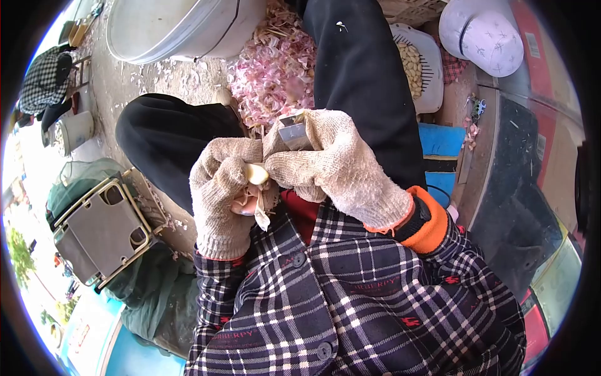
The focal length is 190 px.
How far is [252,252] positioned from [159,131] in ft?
0.723

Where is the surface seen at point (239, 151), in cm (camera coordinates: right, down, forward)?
(-4.4, -3.0, 14.4)

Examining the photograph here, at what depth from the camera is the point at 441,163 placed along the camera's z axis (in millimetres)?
412

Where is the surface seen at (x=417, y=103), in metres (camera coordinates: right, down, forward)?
(0.393, -0.283, 0.489)

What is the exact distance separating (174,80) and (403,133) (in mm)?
777

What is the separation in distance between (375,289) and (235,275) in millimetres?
171

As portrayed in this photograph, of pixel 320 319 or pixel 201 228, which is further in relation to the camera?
pixel 201 228

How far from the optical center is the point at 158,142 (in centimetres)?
22.1

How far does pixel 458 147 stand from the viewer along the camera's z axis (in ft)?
1.230

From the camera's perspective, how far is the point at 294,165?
0.143m

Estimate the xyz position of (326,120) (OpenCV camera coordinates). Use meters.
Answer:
(0.023, -0.054, 0.139)

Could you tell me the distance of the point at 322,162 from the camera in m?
0.126

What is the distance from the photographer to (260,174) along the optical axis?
0.482 feet

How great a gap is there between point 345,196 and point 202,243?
0.157m

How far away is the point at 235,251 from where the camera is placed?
207 millimetres

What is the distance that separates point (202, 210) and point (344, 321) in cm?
15.2

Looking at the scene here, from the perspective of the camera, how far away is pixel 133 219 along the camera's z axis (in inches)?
33.97

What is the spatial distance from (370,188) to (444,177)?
0.483m

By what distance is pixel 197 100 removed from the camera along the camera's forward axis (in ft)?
1.885
